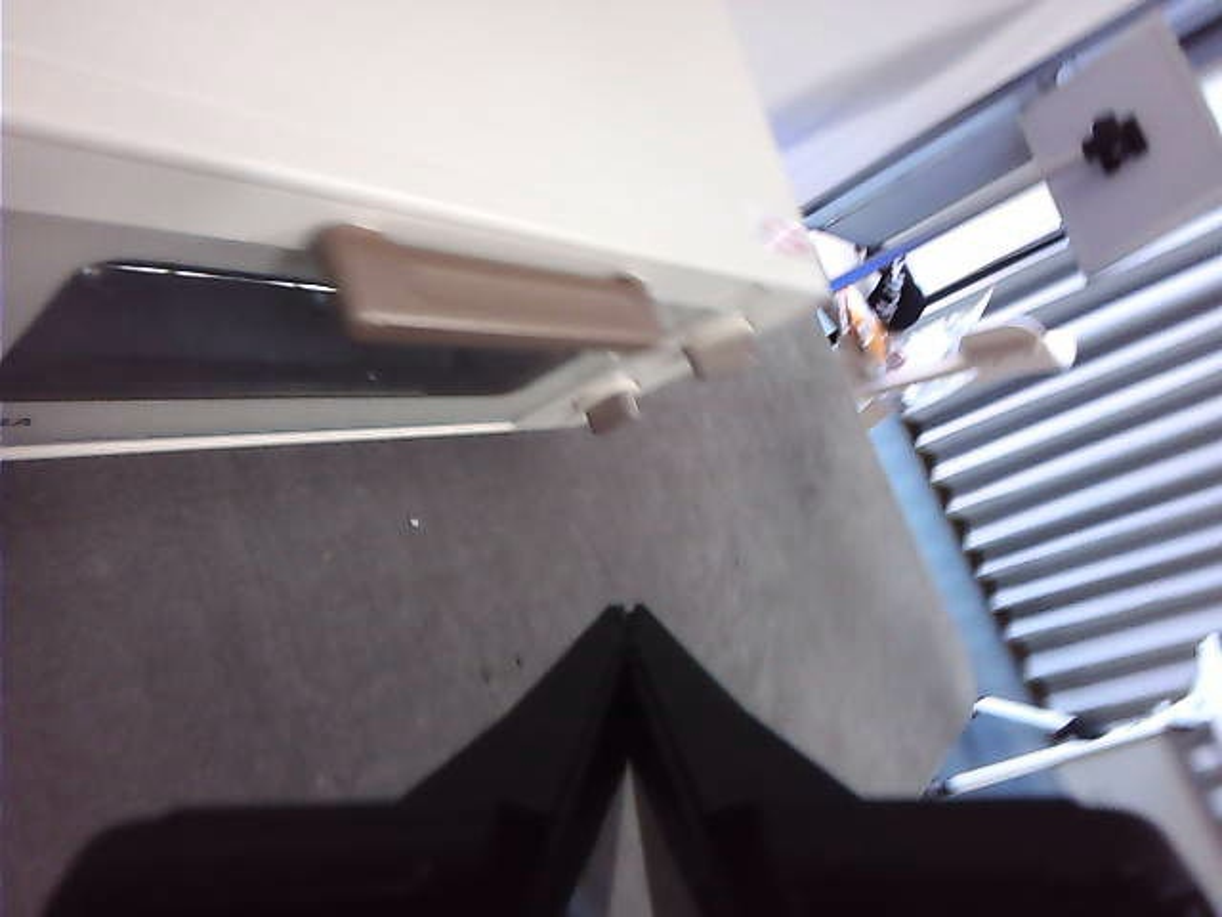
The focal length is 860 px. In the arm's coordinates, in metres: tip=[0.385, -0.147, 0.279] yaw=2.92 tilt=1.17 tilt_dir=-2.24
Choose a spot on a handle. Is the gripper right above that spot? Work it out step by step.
Handle: at (478, 302)
Going straight down, the gripper lands at: (32, 894)
Gap right in the image ≈ 0.009 m
Gap up in the image ≈ 0.128 m
Image right, in the arm's axes = (cos(yaw), sin(yaw)) = (cos(2.92), sin(2.92)) = (-0.976, 0.220)
Image up, in the arm's axes = (-sin(yaw), cos(yaw)) = (-0.220, -0.976)
Move = gap right × image right + gap up × image up = 0.009 × (-0.976, 0.220) + 0.128 × (-0.220, -0.976) = (-0.037, -0.123) m
Target = tip + move = (0.385, -0.147) + (-0.037, -0.123) = (0.348, -0.270) m
Length of the move = √((-0.037)² + (-0.123)²) = 0.128 m
Lined up (within 0.02 m)? 0.128 ≥ 0.02, so no
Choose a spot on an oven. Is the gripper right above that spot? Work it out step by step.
Oven: at (422, 117)
Going straight down, the gripper lands at: (32, 894)
Gap right in the image ≈ -0.026 m (measured in the arm's xy plane; from this camera angle, the point appears right of the landing spot)
Gap up in the image ≈ 0.160 m
Image right, in the arm's axes = (cos(yaw), sin(yaw)) = (cos(2.92), sin(2.92)) = (-0.976, 0.220)
Image up, in the arm's axes = (-sin(yaw), cos(yaw)) = (-0.220, -0.976)
Move = gap right × image right + gap up × image up = -0.026 × (-0.976, 0.220) + 0.160 × (-0.220, -0.976) = (-0.010, -0.162) m
Target = tip + move = (0.385, -0.147) + (-0.010, -0.162) = (0.375, -0.309) m
Length of the move = √((-0.010)² + (-0.162)²) = 0.162 m
Lined up (within 0.02 m)? 0.162 ≥ 0.02, so no
